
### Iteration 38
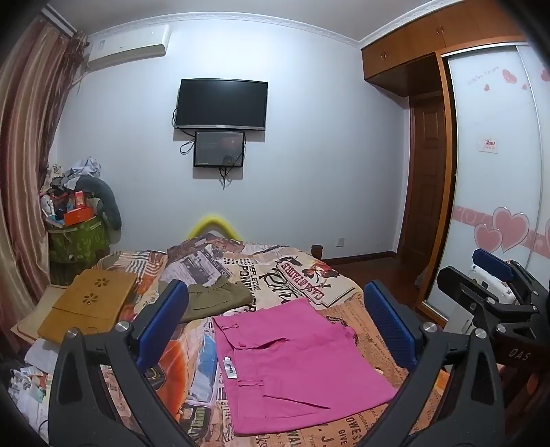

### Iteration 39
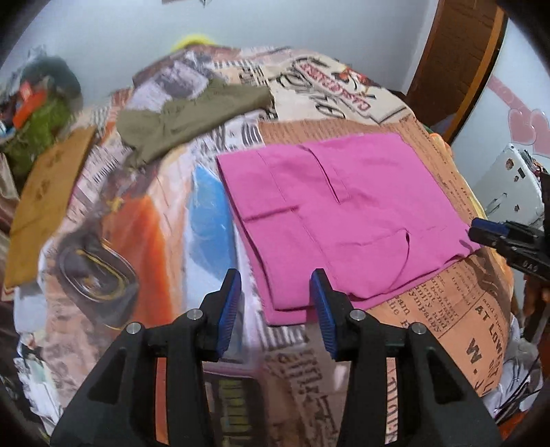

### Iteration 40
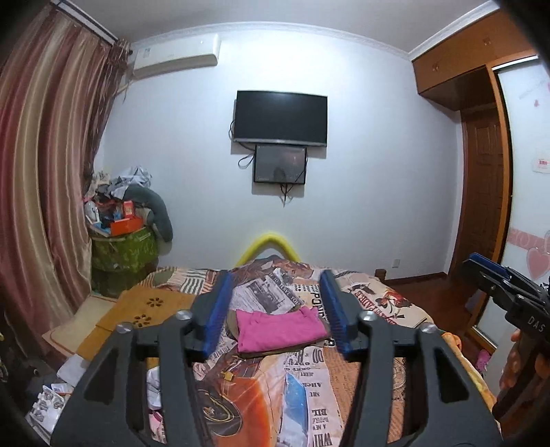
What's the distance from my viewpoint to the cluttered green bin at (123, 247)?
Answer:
From the viewpoint of this photo, the cluttered green bin at (123, 247) is 1.22 m away.
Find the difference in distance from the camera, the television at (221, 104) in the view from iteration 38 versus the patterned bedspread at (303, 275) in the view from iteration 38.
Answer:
The range offset of the television at (221, 104) in the view from iteration 38 beyond the patterned bedspread at (303, 275) in the view from iteration 38 is 0.63 m.
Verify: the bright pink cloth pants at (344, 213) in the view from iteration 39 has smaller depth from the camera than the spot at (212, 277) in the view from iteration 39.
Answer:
No.
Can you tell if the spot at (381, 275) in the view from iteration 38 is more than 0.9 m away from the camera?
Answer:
Yes.
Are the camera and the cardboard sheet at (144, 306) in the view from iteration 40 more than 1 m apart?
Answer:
No.
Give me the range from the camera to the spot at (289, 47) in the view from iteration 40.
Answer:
Along the camera's viewing axis, the spot at (289, 47) in the view from iteration 40 is 1.43 m out.
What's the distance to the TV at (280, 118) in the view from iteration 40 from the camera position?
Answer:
From the look of it, the TV at (280, 118) in the view from iteration 40 is 1.51 m from the camera.
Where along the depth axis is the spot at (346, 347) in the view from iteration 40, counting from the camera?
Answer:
The spot at (346, 347) in the view from iteration 40 sits 0.08 m from the camera.
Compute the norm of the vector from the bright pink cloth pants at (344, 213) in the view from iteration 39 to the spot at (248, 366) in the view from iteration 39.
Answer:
The actual distance between the bright pink cloth pants at (344, 213) in the view from iteration 39 and the spot at (248, 366) in the view from iteration 39 is close to 0.15 m.
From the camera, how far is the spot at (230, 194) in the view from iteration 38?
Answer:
The z-distance from the camera to the spot at (230, 194) in the view from iteration 38 is 1.73 m.
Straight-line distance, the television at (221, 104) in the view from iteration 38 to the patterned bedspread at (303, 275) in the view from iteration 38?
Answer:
The actual distance between the television at (221, 104) in the view from iteration 38 and the patterned bedspread at (303, 275) in the view from iteration 38 is close to 1.42 m.
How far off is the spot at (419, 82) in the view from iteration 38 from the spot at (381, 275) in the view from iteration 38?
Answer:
Between the spot at (381, 275) in the view from iteration 38 and the spot at (419, 82) in the view from iteration 38, the distance is 2.08 m.
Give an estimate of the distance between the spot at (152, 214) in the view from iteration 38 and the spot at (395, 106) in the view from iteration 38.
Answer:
A straight line from the spot at (152, 214) in the view from iteration 38 to the spot at (395, 106) in the view from iteration 38 would be 2.84 m long.
